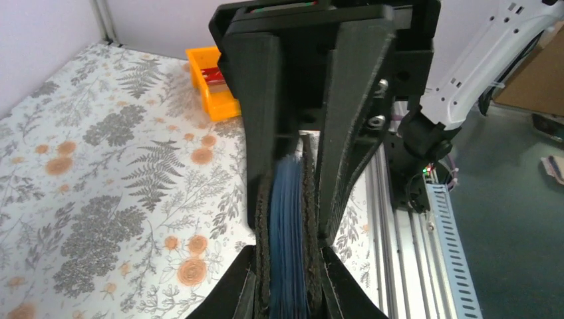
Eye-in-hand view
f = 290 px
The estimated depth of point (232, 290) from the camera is 2.5 inches.
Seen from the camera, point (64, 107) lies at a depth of 22.6 inches.
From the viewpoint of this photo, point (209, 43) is 30.4 inches away.
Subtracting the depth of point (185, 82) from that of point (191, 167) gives -6.0 inches.
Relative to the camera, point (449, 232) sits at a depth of 19.9 inches.
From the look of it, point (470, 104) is 16.8 inches from the camera.
